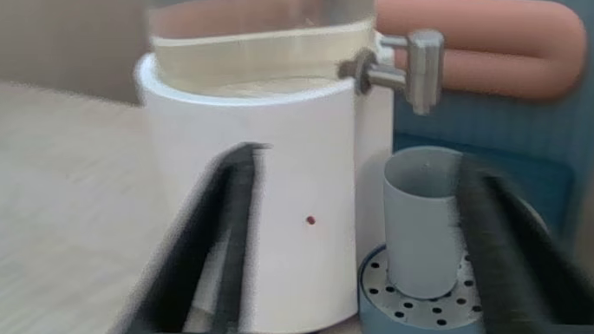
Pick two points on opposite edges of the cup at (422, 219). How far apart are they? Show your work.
Physical size: about 13.2 cm
Opposite edges: (421, 146), (425, 298)
Apparent size = sqrt((425 - 421)^2 + (298 - 146)^2) = 152 px
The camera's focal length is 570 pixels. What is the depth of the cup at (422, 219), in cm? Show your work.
Depth = focal length * physical size / apparent size = 570 * 13.2 / 152 = 49.5 cm
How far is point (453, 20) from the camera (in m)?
1.276
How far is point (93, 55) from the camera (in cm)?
151.0
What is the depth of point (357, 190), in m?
0.471
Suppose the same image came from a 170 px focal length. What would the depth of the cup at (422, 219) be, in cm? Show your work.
Depth = focal length * physical size / apparent size = 170 * 13.2 / 152 = 14.8 cm
